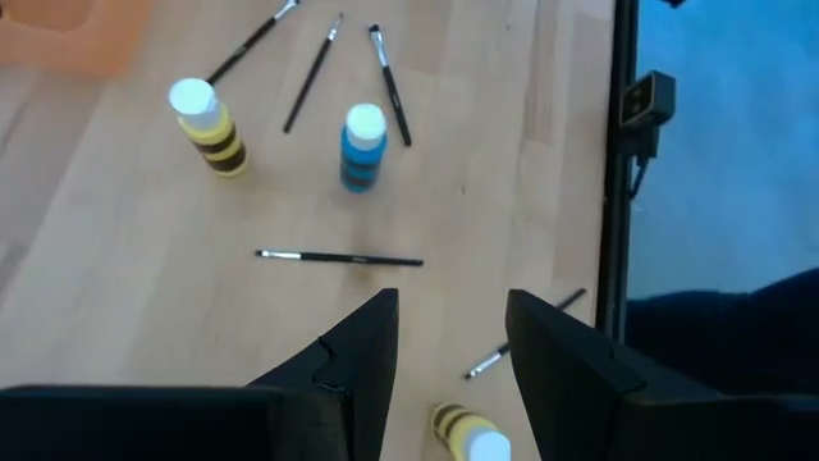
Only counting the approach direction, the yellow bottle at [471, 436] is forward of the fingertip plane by 101 mm.
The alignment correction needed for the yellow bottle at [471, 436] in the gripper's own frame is 25 mm right and 149 mm down.
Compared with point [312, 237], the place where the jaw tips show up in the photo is lower.
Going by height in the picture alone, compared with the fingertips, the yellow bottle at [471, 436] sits lower.
